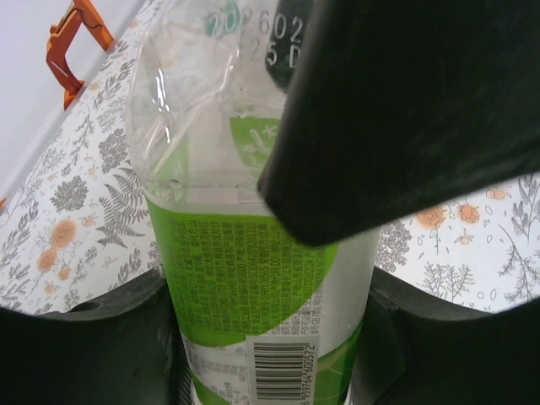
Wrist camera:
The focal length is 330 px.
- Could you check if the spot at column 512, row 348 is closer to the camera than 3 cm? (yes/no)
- no
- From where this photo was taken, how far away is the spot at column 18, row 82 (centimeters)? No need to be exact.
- about 51 cm
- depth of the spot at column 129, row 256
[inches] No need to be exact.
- about 17 in
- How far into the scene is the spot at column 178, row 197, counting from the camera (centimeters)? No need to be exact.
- about 6 cm
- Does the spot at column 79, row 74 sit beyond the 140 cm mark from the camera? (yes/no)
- no
